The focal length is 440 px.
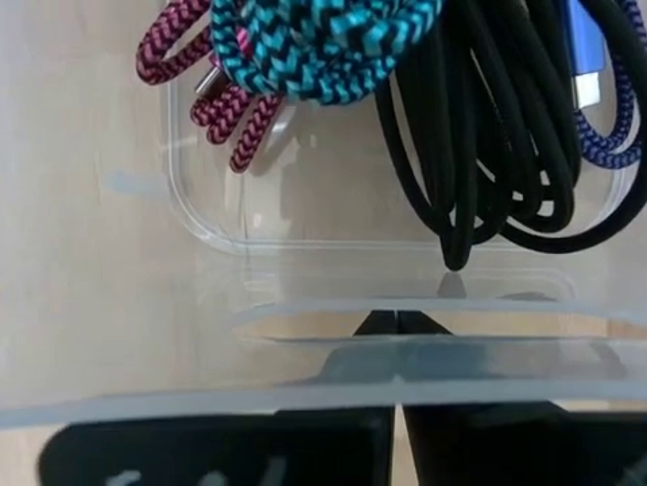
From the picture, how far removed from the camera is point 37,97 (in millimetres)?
118

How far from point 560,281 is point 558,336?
0.015m

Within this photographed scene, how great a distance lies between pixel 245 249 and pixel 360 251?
0.030m

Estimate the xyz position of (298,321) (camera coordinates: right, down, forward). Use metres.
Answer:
(-0.006, 0.021, 0.119)

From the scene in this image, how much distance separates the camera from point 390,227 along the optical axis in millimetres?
116

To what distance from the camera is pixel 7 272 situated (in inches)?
4.79

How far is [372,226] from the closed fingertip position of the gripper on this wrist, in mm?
26

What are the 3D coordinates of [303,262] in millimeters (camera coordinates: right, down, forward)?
(-5, 5, 118)

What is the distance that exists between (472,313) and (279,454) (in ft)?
0.301

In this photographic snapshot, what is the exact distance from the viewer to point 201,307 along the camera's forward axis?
4.72 inches

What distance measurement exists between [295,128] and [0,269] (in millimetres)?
87

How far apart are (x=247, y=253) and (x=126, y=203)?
0.034 metres

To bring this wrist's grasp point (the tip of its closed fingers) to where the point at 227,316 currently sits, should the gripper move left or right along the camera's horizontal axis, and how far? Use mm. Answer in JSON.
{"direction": "left", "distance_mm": 45}

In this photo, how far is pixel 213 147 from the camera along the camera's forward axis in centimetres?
11.7

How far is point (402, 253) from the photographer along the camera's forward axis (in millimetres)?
116

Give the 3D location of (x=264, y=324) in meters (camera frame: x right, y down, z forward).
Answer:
(-0.016, 0.022, 0.119)

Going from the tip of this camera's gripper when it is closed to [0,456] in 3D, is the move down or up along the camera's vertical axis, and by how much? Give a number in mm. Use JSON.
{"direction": "down", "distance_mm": 39}

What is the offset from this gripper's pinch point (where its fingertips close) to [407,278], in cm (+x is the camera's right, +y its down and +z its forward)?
(0.4, -1.0, 0.8)

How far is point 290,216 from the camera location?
0.386ft

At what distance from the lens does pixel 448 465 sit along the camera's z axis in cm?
6.6

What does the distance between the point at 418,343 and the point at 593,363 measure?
6.7 cm

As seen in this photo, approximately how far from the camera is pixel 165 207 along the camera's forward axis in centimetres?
11.9
